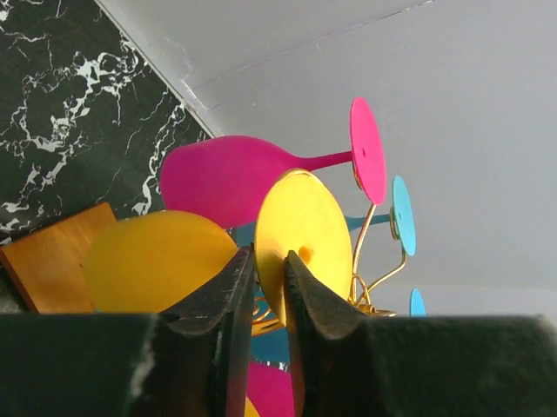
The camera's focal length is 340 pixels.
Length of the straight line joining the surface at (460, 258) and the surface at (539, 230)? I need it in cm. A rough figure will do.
Measured point to point, the surface at (460, 258) and the surface at (539, 230) are 19 cm apart.
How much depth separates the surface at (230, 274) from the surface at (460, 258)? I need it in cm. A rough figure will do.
How much farther the surface at (460, 258) is than the surface at (230, 274) from the camera: 72 cm.
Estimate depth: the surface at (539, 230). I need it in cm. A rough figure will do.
From the viewpoint of this photo, the surface at (539, 230) is 68 cm away.
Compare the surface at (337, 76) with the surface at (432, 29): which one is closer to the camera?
Of the surface at (432, 29) and the surface at (337, 76), the one nearer the lens is the surface at (432, 29).
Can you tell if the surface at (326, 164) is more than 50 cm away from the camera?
no
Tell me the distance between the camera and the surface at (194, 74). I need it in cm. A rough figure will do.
The estimated depth of the surface at (194, 74) from the camera is 55 cm.
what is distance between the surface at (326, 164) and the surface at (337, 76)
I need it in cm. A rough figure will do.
The estimated distance from the surface at (337, 76) to the surface at (326, 164) is 31 cm.
